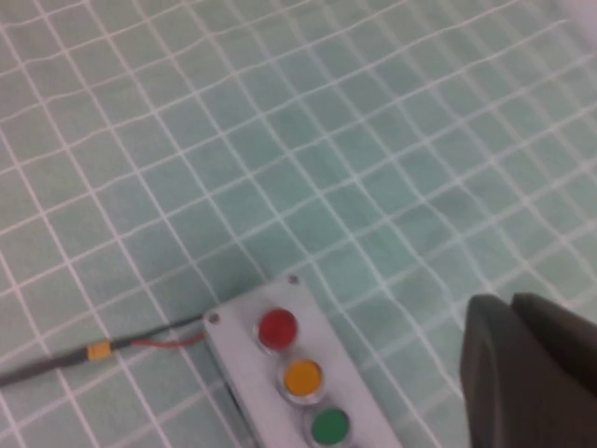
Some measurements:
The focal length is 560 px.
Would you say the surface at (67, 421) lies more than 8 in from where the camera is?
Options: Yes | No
Yes

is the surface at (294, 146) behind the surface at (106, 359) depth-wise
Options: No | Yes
Yes

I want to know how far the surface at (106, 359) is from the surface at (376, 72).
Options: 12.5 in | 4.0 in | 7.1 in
12.5 in

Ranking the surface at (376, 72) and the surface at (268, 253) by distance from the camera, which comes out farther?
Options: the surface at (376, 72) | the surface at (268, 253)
the surface at (376, 72)

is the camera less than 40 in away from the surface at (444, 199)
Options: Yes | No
Yes

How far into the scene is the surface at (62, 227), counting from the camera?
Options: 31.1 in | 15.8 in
15.8 in

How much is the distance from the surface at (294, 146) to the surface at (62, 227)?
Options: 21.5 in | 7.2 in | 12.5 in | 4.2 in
7.2 in

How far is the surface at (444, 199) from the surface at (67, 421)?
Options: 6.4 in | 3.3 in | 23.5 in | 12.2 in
12.2 in

